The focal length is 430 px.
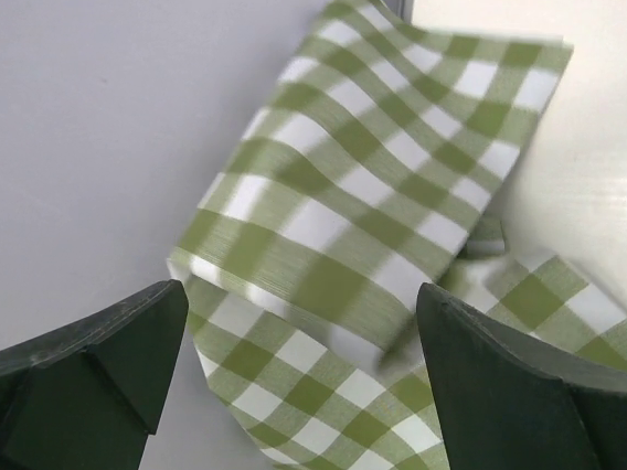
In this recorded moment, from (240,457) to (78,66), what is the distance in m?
0.297

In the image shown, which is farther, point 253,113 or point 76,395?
point 253,113

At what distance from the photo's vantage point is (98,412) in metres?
0.091

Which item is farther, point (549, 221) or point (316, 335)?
point (549, 221)

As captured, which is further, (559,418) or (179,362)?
(179,362)

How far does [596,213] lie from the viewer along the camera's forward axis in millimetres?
264

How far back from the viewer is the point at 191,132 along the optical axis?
289 millimetres

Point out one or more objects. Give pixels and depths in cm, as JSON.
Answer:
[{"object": "checked cloth", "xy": [374, 193], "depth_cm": 25.9}]

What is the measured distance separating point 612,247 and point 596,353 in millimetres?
63

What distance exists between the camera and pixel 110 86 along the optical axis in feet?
0.827

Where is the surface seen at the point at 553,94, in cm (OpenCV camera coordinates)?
(15.6, -9.1, 28.4)

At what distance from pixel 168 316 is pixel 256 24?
0.838 feet

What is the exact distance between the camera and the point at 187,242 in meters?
0.239

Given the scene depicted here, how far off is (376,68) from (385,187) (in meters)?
0.103

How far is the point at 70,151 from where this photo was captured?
241 mm

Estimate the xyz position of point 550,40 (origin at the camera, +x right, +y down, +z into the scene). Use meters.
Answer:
(0.155, -0.128, 0.286)

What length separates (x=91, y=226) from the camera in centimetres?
25.2

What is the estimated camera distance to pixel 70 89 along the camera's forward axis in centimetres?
23.9
